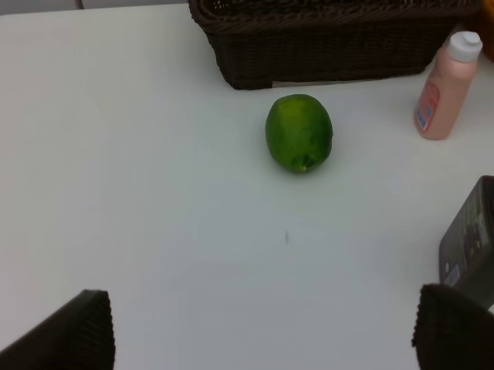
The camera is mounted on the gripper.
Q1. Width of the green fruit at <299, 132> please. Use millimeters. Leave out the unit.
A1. 62

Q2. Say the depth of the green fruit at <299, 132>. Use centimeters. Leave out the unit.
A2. 41.8

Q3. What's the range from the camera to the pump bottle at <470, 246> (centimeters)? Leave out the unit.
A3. 32.4

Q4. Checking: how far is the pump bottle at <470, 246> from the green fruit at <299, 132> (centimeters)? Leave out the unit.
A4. 16.6

